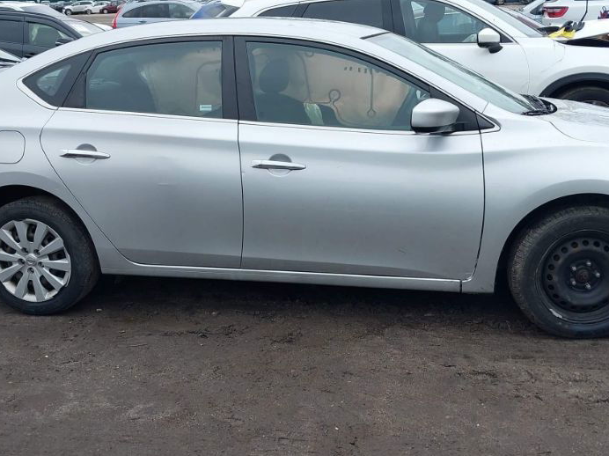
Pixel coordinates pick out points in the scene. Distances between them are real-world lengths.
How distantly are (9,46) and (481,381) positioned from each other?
35.2ft

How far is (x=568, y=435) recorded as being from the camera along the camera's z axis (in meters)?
3.38

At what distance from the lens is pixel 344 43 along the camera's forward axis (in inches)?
173

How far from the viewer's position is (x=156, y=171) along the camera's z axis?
172 inches

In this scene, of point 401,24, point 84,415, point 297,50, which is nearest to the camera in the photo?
point 84,415

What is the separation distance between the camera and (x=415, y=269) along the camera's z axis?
427 cm

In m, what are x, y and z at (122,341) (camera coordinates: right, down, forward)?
(-1.03, 0.64, 4.44)

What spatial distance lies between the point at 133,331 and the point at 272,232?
1025 millimetres

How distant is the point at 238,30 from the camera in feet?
14.9

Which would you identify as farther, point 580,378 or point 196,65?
point 196,65

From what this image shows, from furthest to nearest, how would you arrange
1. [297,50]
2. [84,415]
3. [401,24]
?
[401,24]
[297,50]
[84,415]

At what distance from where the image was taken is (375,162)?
4.18 metres

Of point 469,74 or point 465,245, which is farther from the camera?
point 469,74

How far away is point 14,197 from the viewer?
187 inches

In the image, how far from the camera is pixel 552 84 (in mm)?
7693

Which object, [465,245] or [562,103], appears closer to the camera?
[465,245]

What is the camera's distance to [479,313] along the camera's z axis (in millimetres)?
4636

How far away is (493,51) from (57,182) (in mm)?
4759

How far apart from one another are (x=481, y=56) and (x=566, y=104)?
2750 millimetres

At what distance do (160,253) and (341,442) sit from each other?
1698 mm

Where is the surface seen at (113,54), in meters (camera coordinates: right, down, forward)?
(-1.14, -1.04, 4.65)

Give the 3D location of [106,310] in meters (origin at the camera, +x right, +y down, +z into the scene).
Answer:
(-1.23, 0.51, 4.87)

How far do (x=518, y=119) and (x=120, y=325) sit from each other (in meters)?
2.58
